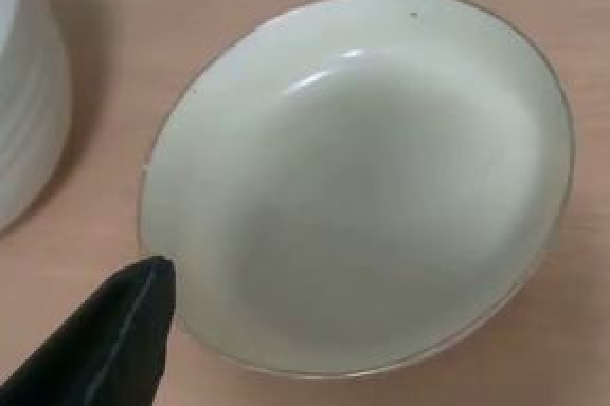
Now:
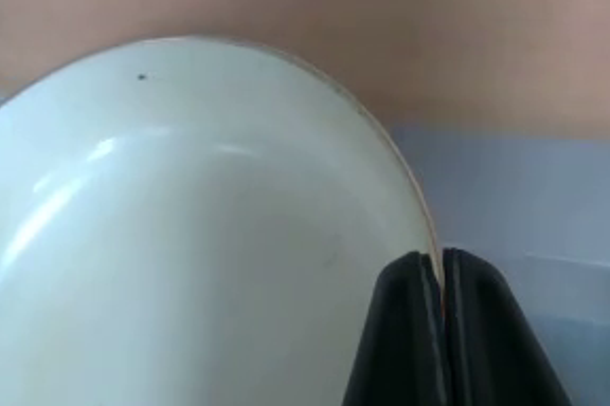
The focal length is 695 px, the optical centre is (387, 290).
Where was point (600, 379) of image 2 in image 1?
out of view
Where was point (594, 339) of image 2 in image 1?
out of view
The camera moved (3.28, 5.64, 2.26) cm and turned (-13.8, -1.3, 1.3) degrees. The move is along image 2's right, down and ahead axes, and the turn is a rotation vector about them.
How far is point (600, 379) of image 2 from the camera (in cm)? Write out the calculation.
Same point in image 1: out of view, so can't triangulate
Depth by eye ≈ 90.1 cm
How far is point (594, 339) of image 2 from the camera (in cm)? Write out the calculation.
Same point in image 1: out of view, so can't triangulate
Depth by eye ≈ 90.9 cm
